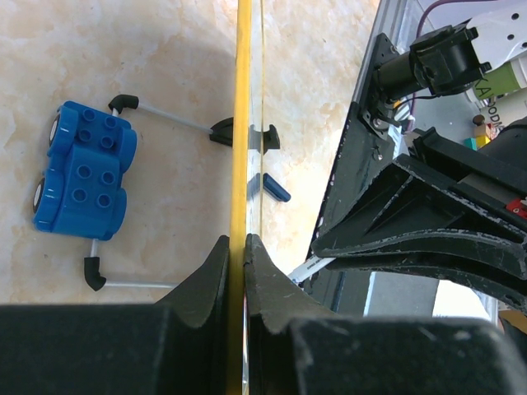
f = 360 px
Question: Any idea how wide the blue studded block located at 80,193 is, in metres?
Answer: I'd say 0.051 metres.

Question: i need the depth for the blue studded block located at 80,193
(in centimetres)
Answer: It's about 23.4 centimetres away.

